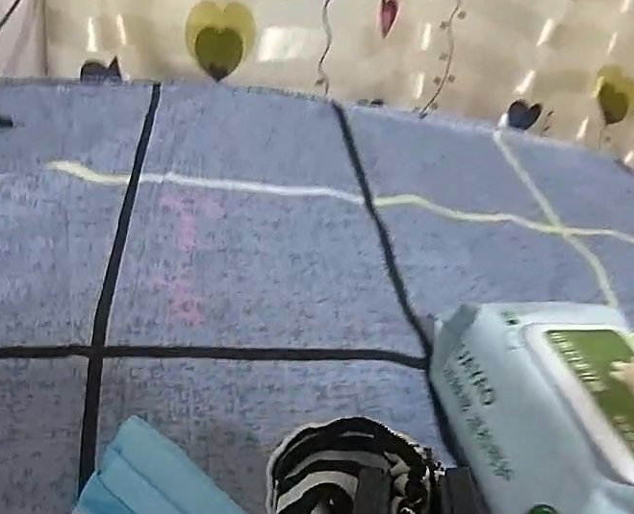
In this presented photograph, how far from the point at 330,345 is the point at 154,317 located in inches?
3.55

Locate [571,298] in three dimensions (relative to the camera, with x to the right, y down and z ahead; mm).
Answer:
(174, 26, 379)

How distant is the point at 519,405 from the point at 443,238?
0.616ft

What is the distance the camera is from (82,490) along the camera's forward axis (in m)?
0.211

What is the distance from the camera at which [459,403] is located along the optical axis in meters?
0.261

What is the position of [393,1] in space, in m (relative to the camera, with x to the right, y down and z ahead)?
(0.069, -0.266, 0.568)

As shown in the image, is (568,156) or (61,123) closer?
(61,123)

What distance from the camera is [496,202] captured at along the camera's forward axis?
46.3 cm

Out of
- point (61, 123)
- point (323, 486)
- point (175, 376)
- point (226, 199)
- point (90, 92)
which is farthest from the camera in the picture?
point (90, 92)

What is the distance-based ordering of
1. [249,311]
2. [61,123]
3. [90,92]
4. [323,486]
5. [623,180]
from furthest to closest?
1. [623,180]
2. [90,92]
3. [61,123]
4. [249,311]
5. [323,486]

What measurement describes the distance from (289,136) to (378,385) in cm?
25.2

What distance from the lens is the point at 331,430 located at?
155 mm

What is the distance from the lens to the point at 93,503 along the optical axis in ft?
0.629

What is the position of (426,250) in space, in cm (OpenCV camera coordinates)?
(7.2, -0.5, 38.5)

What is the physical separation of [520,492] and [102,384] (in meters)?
0.187

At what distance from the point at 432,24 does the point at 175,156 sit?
0.345 meters

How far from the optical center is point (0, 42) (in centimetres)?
51.5

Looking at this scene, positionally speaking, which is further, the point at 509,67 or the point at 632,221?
the point at 509,67

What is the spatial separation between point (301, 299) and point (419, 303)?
0.235ft

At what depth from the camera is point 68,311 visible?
27.9 centimetres

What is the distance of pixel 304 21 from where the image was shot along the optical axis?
1.670 ft

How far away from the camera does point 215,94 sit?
0.499 meters

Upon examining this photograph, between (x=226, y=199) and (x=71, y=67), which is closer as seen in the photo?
(x=226, y=199)
